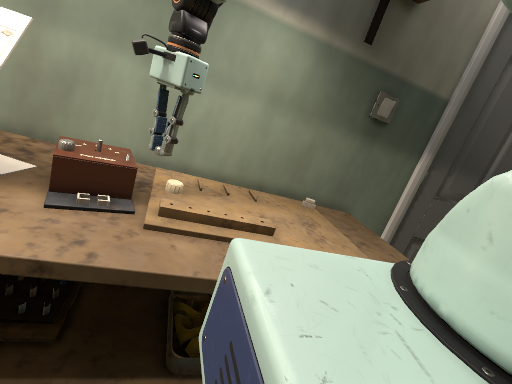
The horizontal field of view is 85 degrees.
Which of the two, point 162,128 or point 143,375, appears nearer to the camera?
point 143,375

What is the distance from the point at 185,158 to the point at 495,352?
0.790 m

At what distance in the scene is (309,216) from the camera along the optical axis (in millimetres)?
803

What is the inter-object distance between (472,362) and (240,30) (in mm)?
811

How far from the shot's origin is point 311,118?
2.887 feet

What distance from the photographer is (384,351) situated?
0.111 meters

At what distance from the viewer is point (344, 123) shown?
36.03 inches

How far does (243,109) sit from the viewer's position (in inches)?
32.16

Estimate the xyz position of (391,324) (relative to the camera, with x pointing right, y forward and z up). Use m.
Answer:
(0.064, 0.131, -0.062)

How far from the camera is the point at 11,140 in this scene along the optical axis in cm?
64.5

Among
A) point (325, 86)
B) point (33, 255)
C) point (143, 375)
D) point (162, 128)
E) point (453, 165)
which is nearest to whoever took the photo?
point (33, 255)

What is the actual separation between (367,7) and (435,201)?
78.9 cm

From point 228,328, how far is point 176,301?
2.055 feet

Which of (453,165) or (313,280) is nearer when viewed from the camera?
(313,280)

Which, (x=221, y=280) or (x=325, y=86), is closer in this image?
(x=221, y=280)

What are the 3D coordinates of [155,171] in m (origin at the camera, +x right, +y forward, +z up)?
(-0.267, 0.738, 0.054)

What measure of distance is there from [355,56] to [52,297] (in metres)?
0.997

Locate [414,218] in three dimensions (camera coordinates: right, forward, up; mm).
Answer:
(657, 1152, -110)

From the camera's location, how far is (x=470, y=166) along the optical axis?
1.132 m

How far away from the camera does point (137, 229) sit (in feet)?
1.525

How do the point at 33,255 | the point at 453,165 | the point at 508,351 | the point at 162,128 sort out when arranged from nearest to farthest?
the point at 508,351 → the point at 33,255 → the point at 162,128 → the point at 453,165

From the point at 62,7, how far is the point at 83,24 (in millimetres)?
49

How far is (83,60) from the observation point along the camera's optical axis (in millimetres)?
679
